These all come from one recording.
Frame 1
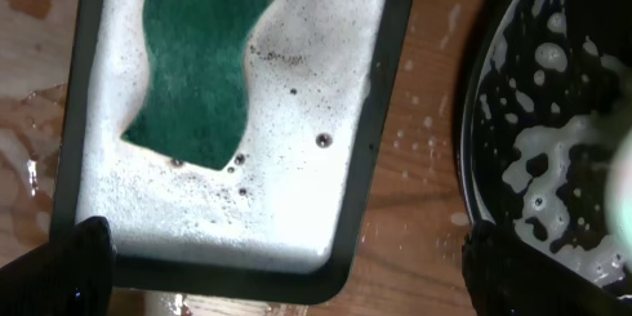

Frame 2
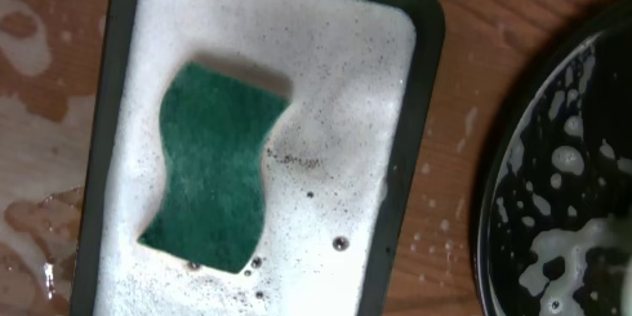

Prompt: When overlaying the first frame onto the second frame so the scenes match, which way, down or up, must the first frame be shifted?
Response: Down.

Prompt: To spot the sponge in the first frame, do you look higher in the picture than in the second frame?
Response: Yes.

